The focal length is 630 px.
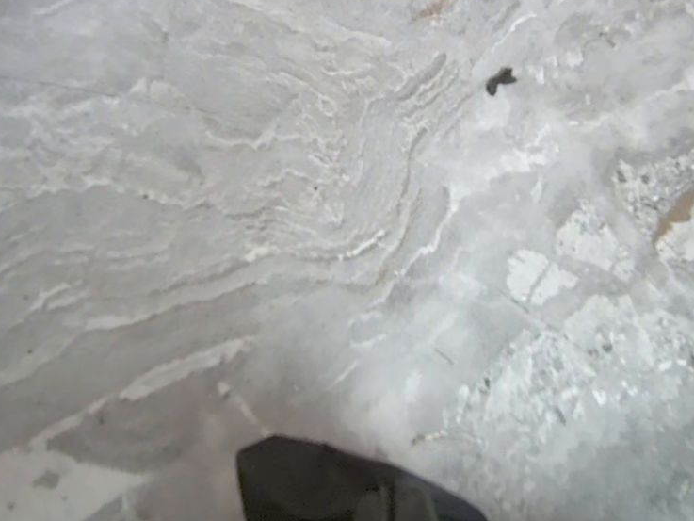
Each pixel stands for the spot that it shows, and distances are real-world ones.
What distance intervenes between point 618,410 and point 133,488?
100mm

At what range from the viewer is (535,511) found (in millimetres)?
136

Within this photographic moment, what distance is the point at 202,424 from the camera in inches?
5.01

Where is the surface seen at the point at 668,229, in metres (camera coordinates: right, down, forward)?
(0.079, -0.007, 0.151)

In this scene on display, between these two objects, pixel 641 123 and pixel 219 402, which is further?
pixel 641 123

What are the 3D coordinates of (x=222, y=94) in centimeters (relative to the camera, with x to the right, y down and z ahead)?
(-2.7, -3.4, 13.6)

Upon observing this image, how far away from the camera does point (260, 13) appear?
0.460ft

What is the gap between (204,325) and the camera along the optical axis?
13.0 cm

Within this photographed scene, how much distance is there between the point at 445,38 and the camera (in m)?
0.15

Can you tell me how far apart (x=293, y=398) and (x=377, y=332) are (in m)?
0.02

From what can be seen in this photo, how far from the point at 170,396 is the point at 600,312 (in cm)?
9.3

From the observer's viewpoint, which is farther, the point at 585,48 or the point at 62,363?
the point at 585,48

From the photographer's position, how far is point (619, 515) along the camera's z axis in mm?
139

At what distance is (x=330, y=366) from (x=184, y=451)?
30 mm

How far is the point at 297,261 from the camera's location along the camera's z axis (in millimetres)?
134

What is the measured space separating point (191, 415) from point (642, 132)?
0.12 metres

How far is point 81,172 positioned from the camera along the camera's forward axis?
0.13 m

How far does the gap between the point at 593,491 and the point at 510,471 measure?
0.063 feet

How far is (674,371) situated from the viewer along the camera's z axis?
0.15 m

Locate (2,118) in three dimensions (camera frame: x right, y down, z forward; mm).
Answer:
(-68, -27, 128)
